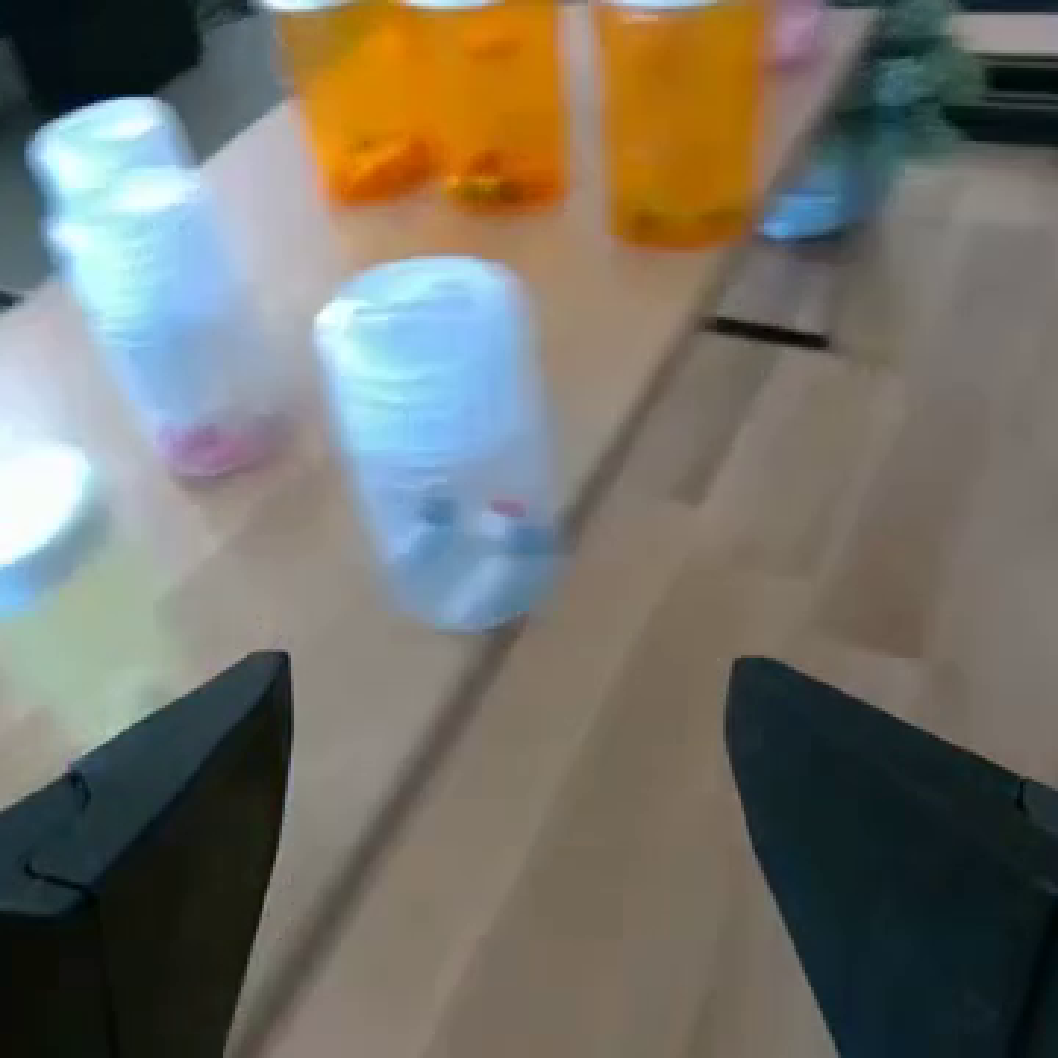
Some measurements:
From the camera's view, which side of the white cap located at <1, 530> faces away from the bottle located at <424, 324>, left or right, so a sideways reach there won't hit the bottle located at <424, 324>?

Left

If a vertical line swept across the image from left to right, which would it hit last: the bottle located at <424, 324> or the white cap located at <1, 530>?

The bottle

When a scanner sweeps this picture from top to bottom, does it reach the bottle located at <424, 324> earlier than the white cap located at <1, 530>?

Yes

Would a line sliding down from the top of the photo reach the white cap located at <1, 530> before the bottle located at <424, 324>?

No

